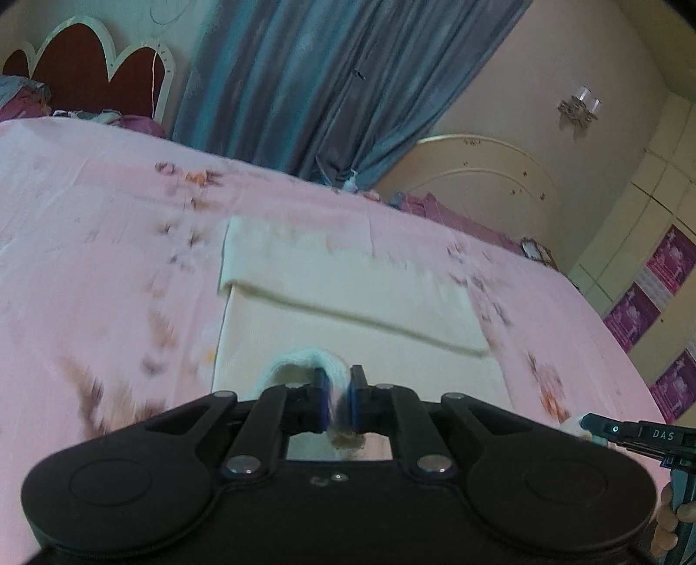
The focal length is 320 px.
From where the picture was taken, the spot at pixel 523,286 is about 0.73 m away.
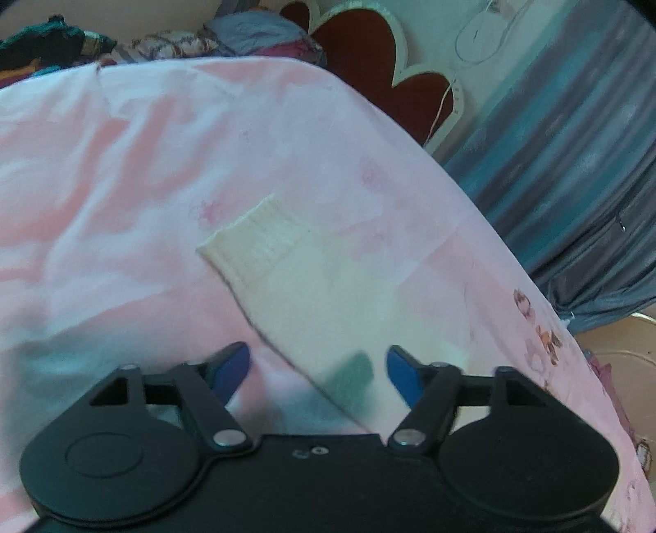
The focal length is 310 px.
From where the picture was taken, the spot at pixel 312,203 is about 0.22 m away.
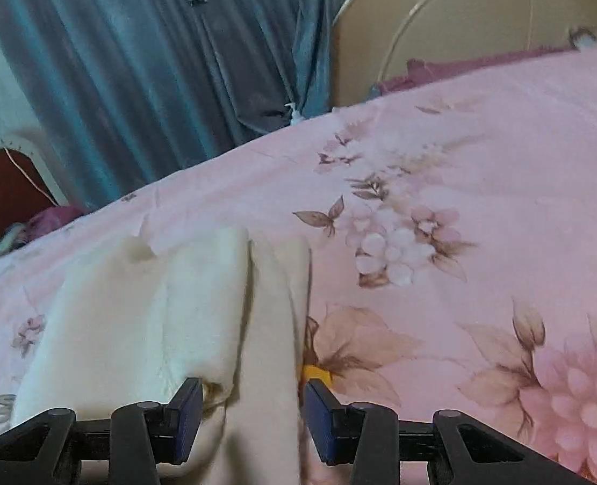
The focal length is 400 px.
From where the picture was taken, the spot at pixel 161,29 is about 1.26 m away.
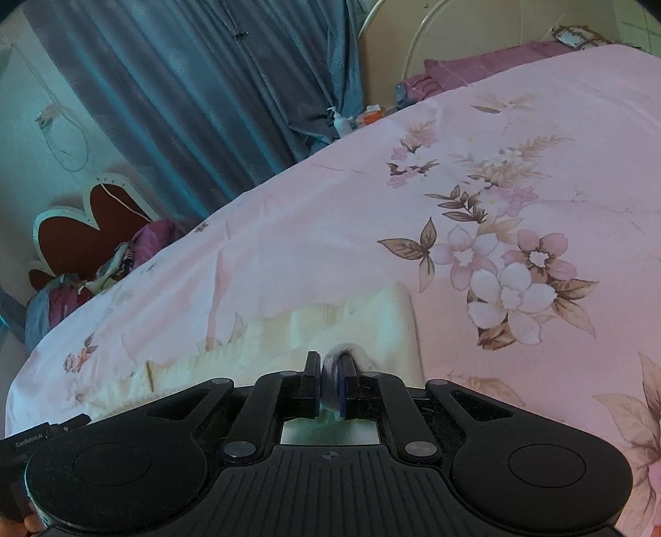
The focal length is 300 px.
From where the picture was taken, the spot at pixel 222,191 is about 1.46 m away.
